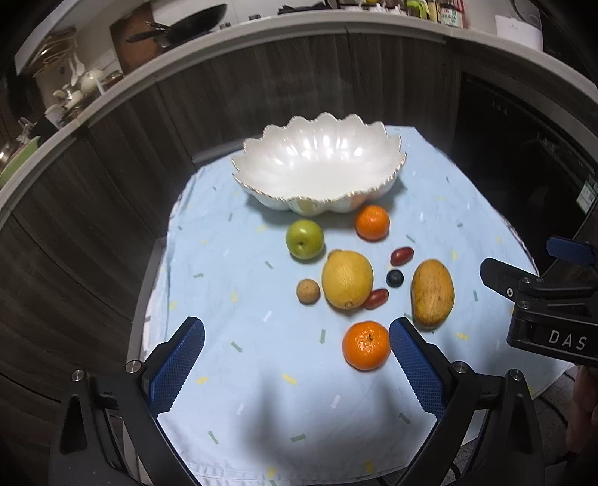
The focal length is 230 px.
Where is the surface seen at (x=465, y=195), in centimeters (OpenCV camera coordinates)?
(28.3, -9.9, 30.0)

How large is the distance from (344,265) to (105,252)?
0.86 meters

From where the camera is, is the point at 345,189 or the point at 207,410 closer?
the point at 207,410

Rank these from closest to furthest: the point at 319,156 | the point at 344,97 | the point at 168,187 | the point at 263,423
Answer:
the point at 263,423 → the point at 319,156 → the point at 344,97 → the point at 168,187

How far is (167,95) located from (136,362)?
0.77 m

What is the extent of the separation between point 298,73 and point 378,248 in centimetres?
58.0

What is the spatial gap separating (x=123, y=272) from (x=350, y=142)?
2.957 feet

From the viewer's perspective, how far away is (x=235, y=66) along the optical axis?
0.48m

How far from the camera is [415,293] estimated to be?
0.21m

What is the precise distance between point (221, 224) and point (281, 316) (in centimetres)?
18.8

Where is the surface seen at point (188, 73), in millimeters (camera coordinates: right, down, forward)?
(-317, -530, 462)

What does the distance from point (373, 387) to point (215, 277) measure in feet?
0.77

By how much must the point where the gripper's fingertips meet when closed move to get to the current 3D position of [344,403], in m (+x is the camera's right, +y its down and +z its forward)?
(0.045, 0.104, 0.048)

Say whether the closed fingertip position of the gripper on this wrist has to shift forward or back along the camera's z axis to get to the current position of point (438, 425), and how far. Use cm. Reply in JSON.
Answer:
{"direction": "back", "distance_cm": 8.9}

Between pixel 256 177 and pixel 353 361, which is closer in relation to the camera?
pixel 353 361

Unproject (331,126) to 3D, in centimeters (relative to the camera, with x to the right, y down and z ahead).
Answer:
(7.2, -26.3, 41.7)

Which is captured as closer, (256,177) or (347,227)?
(347,227)

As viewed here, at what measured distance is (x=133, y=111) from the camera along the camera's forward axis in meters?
0.50

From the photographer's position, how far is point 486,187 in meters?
0.56

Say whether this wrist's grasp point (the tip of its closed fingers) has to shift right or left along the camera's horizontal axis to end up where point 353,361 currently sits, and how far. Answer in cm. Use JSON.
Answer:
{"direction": "right", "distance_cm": 5.1}

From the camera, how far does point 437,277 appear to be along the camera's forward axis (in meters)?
0.20

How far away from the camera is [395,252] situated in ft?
0.84

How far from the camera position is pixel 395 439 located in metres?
0.15

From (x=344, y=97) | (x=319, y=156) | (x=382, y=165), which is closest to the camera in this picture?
(x=382, y=165)

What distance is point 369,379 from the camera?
0.19 meters

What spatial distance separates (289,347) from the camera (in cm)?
22.4

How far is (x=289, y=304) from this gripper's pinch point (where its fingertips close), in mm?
127
